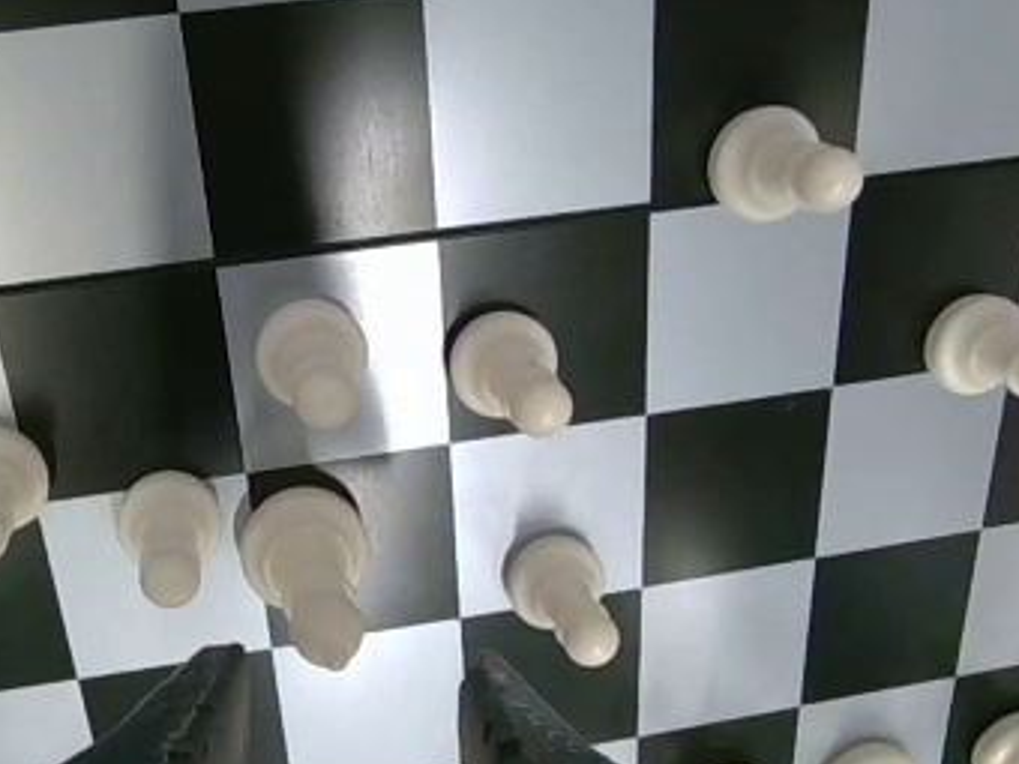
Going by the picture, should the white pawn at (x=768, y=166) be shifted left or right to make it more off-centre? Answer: right
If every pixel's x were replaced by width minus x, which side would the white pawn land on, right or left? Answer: left
